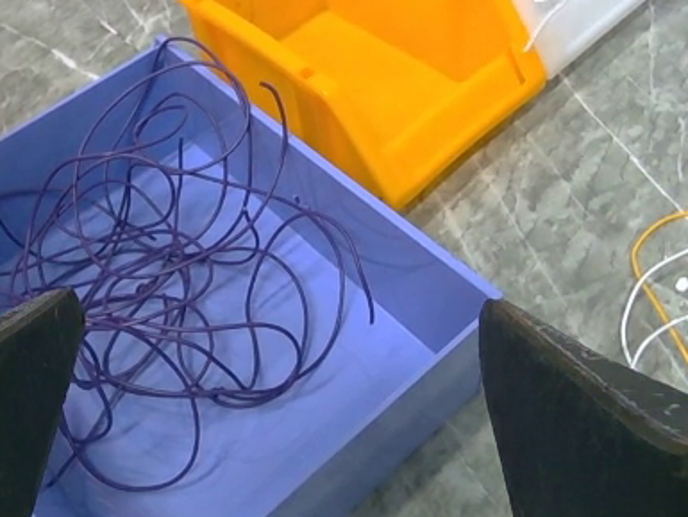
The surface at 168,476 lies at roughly 12 inches from the camera.
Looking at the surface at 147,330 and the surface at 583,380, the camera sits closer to the surface at 583,380.
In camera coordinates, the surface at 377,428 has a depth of 9 inches.
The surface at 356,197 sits 11 inches from the camera.
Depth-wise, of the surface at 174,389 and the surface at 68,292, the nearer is the surface at 68,292.
